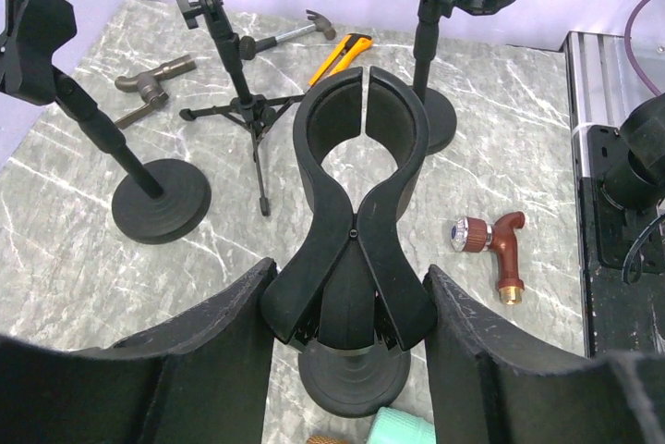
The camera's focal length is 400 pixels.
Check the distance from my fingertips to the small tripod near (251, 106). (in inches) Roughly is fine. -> 14
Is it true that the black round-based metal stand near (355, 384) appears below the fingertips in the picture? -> yes
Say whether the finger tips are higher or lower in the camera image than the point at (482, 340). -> higher
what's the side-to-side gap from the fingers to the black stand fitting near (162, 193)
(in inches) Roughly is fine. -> 9 to the left
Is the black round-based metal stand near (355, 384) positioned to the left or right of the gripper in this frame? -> left
